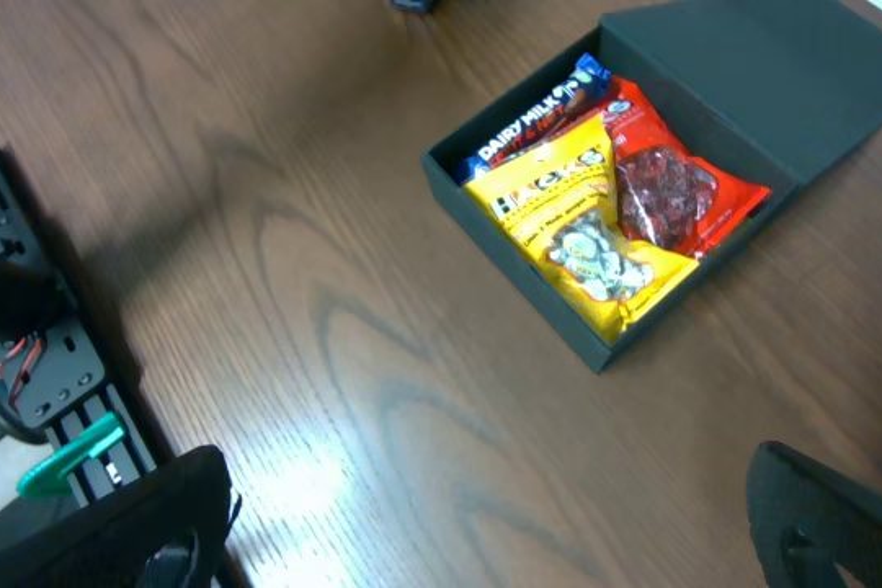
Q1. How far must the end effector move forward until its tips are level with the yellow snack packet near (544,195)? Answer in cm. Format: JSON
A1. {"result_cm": 29.9}

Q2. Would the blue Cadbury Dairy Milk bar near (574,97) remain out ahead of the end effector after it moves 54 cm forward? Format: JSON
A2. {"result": false}

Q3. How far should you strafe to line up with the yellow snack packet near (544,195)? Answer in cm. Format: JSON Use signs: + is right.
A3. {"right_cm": 4.4}

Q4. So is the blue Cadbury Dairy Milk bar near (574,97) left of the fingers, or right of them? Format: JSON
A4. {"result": "right"}

